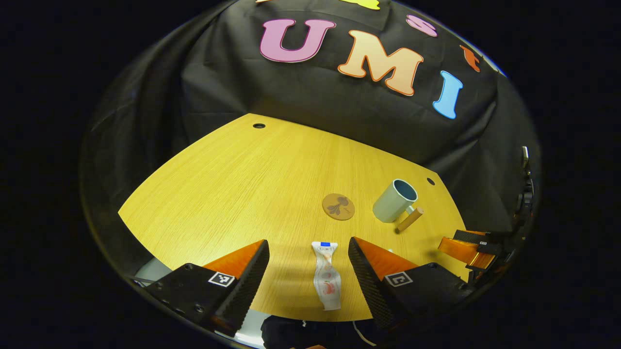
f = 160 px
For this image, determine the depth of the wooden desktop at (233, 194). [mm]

311 millimetres

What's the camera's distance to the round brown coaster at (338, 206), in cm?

35.5 centimetres

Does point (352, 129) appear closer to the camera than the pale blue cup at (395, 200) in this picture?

No

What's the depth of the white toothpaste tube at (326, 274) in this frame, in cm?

21.0 centimetres

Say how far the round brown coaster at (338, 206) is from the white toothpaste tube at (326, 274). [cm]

18.3 centimetres

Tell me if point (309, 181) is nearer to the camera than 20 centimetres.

No

